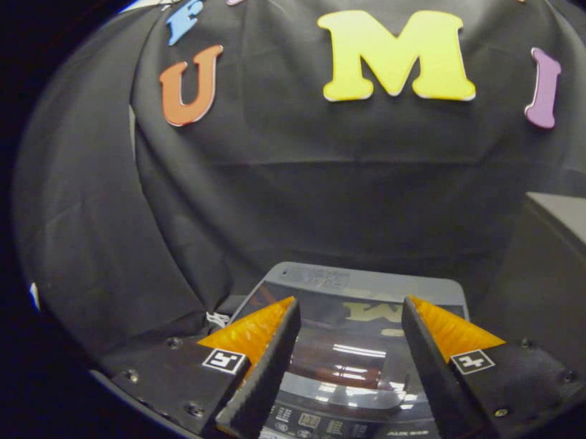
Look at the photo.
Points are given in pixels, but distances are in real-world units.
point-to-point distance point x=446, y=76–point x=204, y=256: 96.7 centimeters
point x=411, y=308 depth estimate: 12.3 centimeters
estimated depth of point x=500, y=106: 27.3 centimeters
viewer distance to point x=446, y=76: 29.3 centimeters
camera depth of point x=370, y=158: 44.7 centimeters
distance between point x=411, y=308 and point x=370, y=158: 39.8 centimeters
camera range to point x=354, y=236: 55.1 centimeters
